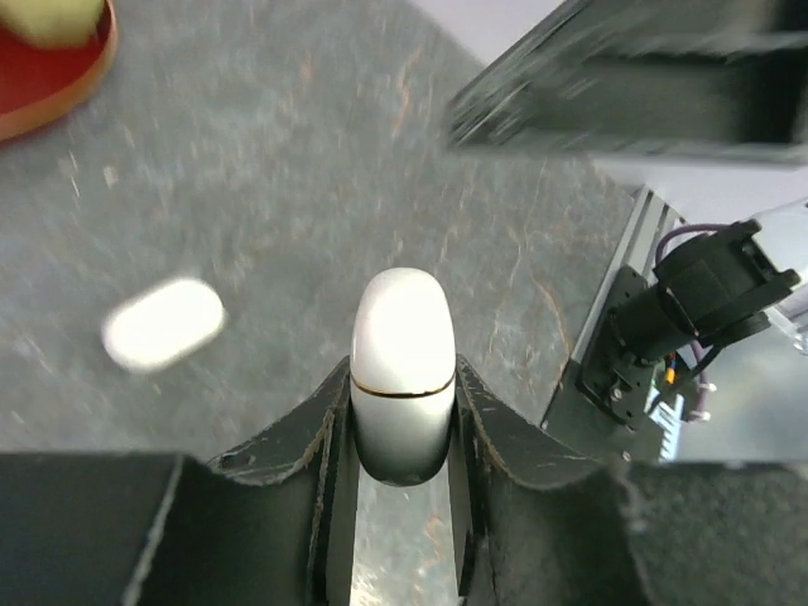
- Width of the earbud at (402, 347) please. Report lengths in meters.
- 0.022 meters
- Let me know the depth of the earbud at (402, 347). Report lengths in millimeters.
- 103 millimeters
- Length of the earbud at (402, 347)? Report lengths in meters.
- 0.051 meters
